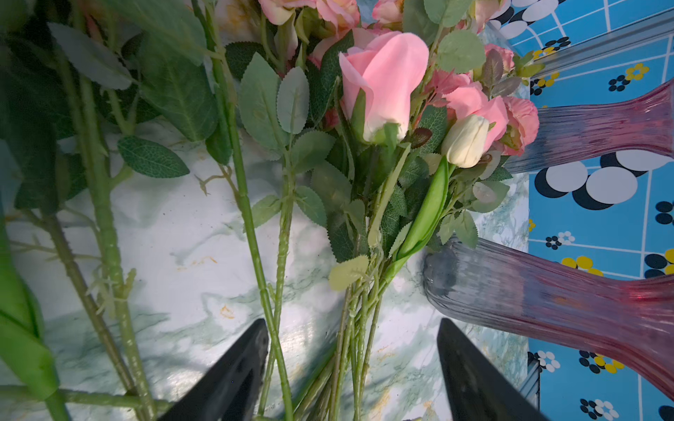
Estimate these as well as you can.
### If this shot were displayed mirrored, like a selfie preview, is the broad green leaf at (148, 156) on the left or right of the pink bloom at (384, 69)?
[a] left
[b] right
b

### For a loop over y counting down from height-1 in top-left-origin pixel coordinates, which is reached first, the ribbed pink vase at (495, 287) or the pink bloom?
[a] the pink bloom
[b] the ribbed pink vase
b

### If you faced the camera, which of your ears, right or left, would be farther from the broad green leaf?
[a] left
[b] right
a

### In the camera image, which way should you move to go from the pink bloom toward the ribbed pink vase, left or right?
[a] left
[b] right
b

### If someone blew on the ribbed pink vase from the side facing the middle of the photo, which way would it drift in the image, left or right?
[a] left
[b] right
b

